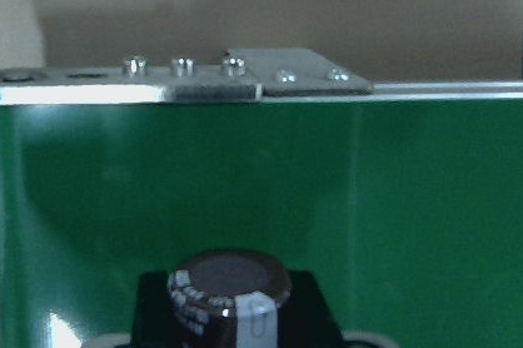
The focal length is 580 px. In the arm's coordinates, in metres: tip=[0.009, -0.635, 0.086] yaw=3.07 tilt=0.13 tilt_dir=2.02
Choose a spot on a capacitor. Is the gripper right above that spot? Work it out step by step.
Capacitor: at (230, 294)
Going straight down, the gripper lands at: (224, 307)
Offset right in the picture ≈ -0.004 m
Offset up in the picture ≈ 0.025 m
Picture right, in the arm's axes = (cos(yaw), sin(yaw)) = (cos(3.07), sin(3.07)) = (-0.997, 0.072)
Picture up, in the arm's axes = (-sin(yaw), cos(yaw)) = (-0.072, -0.997)
Move = offset right × picture right + offset up × picture up = -0.004 × (-0.997, 0.072) + 0.025 × (-0.072, -0.997) = (0.002, -0.025) m
Target = tip + move = (0.009, -0.635) + (0.002, -0.025) = (0.011, -0.660) m
Length of the move = √(0.002² + (-0.025)²) = 0.025 m
Lined up (within 0.02 m)? 0.025 ≥ 0.02, so no
